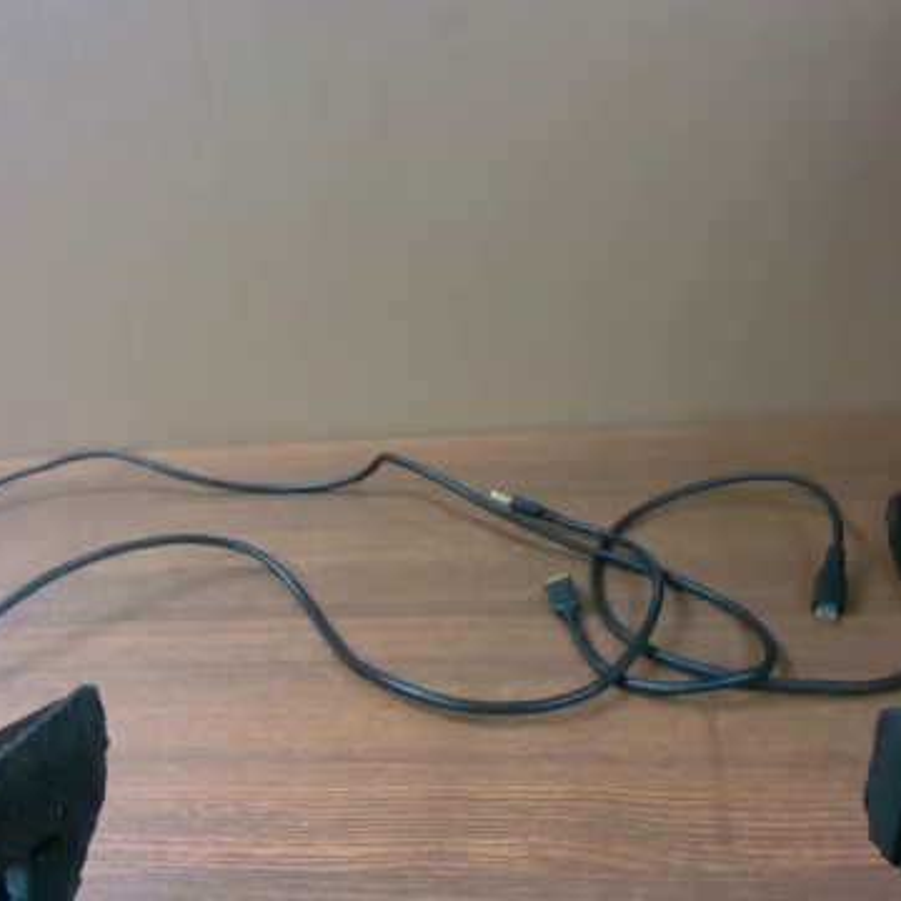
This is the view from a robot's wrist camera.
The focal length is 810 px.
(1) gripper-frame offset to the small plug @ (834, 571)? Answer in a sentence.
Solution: Move 16.9 cm to the right, 15.8 cm down and 28.0 cm forward.
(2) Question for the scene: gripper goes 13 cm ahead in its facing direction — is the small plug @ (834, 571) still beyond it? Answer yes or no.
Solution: Yes.
